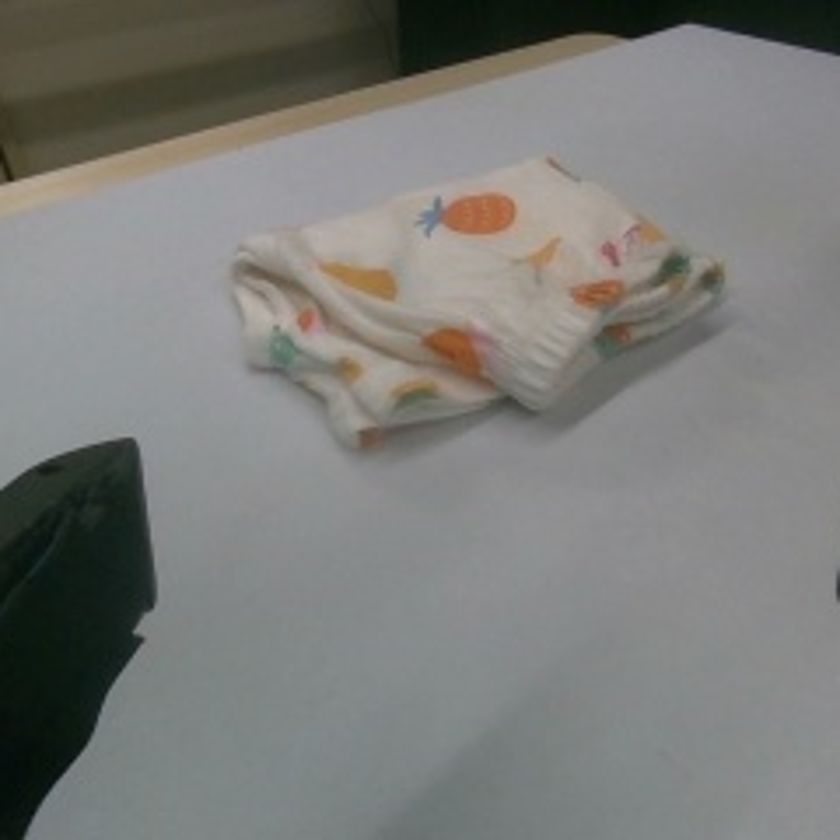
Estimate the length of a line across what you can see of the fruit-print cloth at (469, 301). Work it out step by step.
Actual size ~ 15.1 cm
Endpoints: (248, 362), (677, 245)
Size in the image = sqrt((677 - 248)**2 + (362 - 245)**2) = 445 px
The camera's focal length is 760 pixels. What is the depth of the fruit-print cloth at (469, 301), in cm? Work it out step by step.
Distance = focal length * actual size / size in the image = 760 * 15.1 / 445 = 25.8 cm
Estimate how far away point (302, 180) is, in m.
0.384
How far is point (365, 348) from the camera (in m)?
0.241
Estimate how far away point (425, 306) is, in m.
0.248
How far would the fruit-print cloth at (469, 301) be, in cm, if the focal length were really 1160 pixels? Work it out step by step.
Distance = focal length * actual size / size in the image = 1160 * 15.1 / 445 = 39.4 cm
